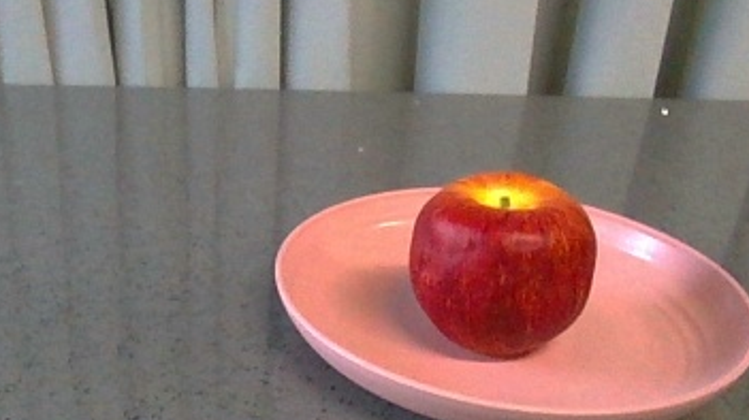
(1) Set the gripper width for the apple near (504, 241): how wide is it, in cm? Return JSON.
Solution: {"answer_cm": 6.8}
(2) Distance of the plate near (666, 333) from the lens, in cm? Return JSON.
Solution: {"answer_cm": 35.7}
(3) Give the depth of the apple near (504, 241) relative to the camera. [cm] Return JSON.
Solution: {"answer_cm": 30.8}
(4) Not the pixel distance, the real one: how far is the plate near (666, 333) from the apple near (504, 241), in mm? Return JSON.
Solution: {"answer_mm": 102}
